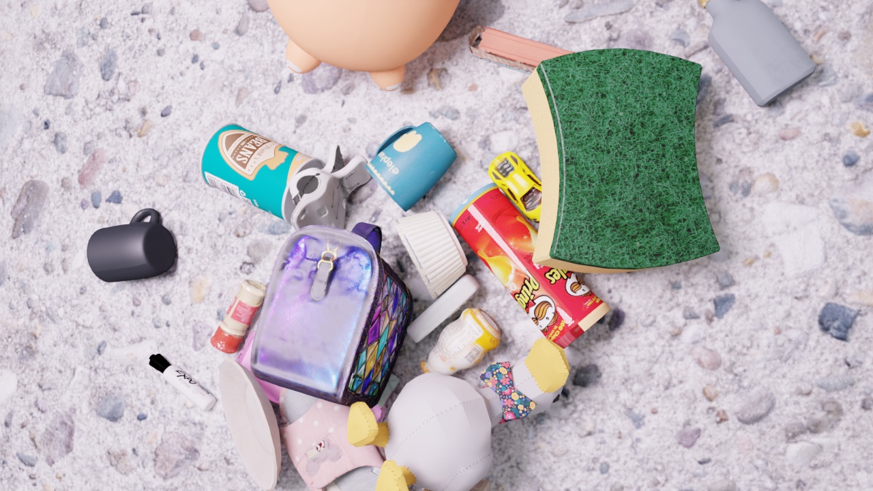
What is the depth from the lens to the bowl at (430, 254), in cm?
81.2
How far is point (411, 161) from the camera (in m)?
0.803
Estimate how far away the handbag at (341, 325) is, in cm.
76.7
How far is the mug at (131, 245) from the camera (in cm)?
95.4
